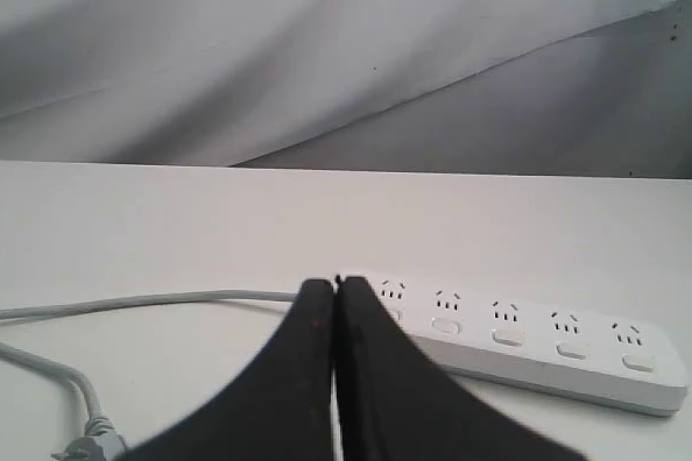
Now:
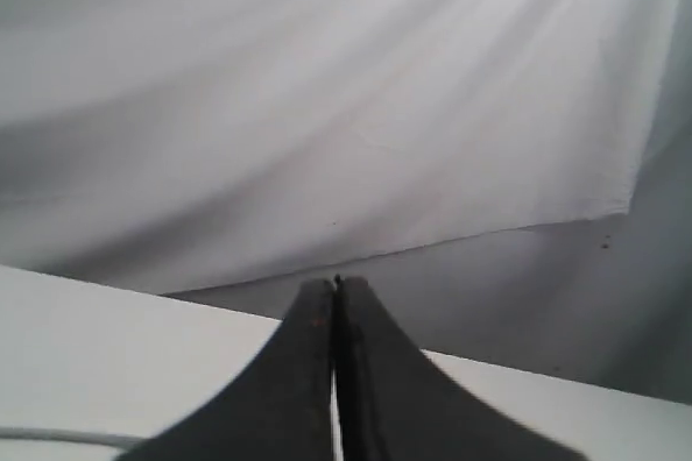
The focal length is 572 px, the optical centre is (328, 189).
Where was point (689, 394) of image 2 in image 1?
out of view
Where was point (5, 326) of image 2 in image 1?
[78, 216]
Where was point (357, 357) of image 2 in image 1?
on the gripper
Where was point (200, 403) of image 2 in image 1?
[273, 256]
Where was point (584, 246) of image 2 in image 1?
[650, 41]
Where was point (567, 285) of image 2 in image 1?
[635, 88]
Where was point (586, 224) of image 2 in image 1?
[651, 16]
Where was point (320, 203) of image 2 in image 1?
[357, 49]
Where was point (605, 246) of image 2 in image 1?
[674, 37]
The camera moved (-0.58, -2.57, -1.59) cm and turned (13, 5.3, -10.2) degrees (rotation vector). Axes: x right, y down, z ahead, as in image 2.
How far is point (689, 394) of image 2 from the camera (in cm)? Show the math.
In image 1: out of view, so can't triangulate
Estimated depth ≈ 91.5 cm
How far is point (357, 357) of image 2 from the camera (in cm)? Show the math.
In image 1: it moves with the camera, so can't triangulate
Estimated depth ≈ 8.5 cm
